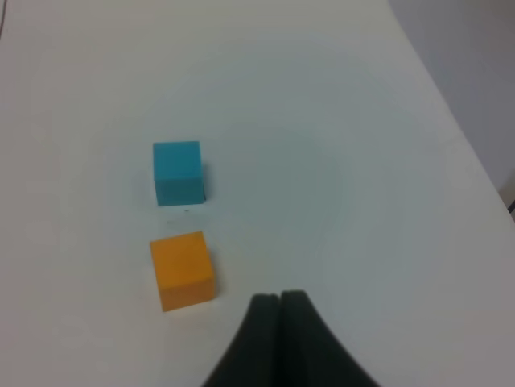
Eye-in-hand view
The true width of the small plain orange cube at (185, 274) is 1.6 in.
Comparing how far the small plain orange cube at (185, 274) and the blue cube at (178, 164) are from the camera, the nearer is the small plain orange cube.
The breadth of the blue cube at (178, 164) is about 1.5 in.
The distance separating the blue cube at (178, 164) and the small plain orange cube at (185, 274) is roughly 4.2 in.
